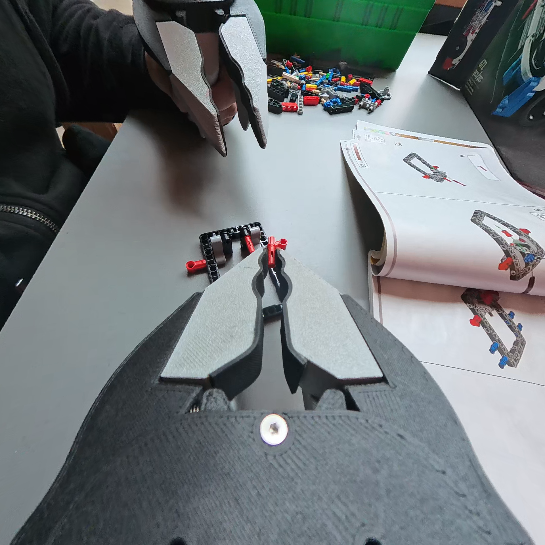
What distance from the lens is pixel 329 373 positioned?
2.57 inches

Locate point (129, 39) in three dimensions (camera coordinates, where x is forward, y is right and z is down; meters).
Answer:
(0.249, -0.156, -0.254)

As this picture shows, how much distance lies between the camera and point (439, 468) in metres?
0.044

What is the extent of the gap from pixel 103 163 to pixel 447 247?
0.330 meters

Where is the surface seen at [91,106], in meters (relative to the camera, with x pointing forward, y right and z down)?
(0.293, -0.232, -0.213)

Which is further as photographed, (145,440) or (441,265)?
(441,265)

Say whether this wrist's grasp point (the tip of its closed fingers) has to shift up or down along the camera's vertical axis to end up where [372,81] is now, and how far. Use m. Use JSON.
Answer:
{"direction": "up", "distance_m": 0.297}

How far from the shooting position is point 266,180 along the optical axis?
248 millimetres

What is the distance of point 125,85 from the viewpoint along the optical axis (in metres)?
0.273

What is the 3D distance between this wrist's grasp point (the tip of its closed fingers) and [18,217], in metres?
0.208

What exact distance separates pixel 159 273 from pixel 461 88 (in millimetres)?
568

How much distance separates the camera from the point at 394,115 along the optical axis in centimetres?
34.0

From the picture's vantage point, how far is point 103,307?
167mm

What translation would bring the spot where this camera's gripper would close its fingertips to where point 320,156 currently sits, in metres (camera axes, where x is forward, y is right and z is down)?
(0.125, 0.059, -0.127)

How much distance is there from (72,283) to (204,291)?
14.4 cm

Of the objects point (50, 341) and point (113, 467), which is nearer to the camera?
point (113, 467)

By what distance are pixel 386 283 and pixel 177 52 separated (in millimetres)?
236

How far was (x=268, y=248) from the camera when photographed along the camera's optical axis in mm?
147

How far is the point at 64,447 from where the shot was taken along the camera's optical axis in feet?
0.417

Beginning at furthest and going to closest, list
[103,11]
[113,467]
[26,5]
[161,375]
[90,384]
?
[103,11] > [26,5] > [90,384] > [161,375] > [113,467]

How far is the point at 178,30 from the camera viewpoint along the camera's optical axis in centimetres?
16.8

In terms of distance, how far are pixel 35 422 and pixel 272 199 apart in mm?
235

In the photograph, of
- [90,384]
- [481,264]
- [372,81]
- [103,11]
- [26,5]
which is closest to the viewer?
[90,384]

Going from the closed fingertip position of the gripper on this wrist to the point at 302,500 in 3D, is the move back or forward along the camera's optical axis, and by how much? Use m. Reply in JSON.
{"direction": "back", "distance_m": 0.112}

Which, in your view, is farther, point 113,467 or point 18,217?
point 18,217

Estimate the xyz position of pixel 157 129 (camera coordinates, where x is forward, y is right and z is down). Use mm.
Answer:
(276, -138, -172)

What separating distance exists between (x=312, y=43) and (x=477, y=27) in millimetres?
252
